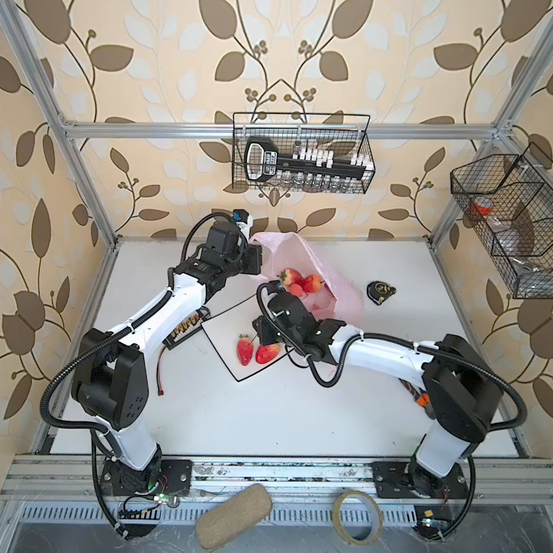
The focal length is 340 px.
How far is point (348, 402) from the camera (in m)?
0.882
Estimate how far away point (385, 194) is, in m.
1.115
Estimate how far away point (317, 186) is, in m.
0.900
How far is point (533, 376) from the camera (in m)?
0.839
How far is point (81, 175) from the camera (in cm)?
103.9
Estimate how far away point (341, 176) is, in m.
0.878
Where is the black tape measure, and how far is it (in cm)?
(378, 291), 104.5 cm
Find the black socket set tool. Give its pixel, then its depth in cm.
(263, 159), 85.6 cm
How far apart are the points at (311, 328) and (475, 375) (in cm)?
28.8
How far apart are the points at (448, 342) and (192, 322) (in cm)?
68.3
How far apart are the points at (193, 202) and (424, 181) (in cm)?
75.1
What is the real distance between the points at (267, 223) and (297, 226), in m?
0.112
